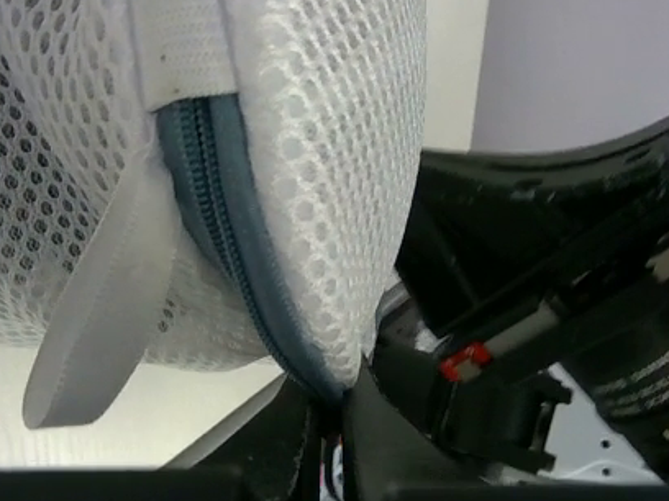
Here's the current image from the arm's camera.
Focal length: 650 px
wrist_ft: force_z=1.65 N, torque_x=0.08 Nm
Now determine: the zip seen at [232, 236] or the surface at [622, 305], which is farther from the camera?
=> surface at [622, 305]
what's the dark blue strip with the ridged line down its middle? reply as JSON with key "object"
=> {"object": "zip"}
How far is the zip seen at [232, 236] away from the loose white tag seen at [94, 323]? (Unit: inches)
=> 1
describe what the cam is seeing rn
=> A white mesh fabric item with a dark blue zip and a loose white loop or tag fills the upper left, very close to the camera. Dark gripper parts are at the bottom edge, right up against the fabric. Black mechanical-looking parts with a small red piece are on the right, over a pale background.
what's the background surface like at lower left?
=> plain, pale, off-white
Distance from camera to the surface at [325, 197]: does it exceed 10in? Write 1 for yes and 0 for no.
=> 0
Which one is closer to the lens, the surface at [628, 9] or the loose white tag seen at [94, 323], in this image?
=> loose white tag seen at [94, 323]
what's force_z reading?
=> 1.65 N
